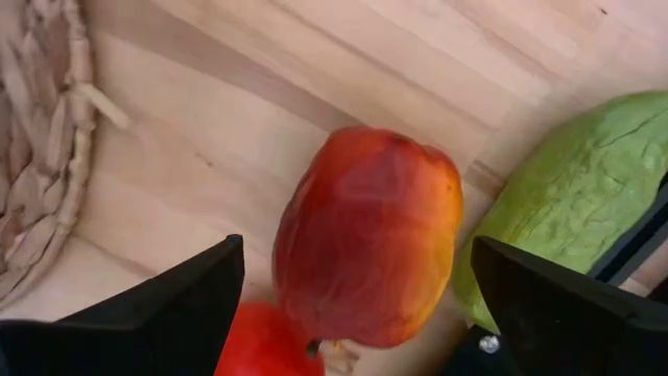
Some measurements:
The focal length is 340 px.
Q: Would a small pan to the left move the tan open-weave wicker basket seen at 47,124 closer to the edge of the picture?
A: no
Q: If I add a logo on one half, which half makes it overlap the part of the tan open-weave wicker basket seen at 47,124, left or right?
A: left
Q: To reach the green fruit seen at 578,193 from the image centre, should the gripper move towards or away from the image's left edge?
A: away from
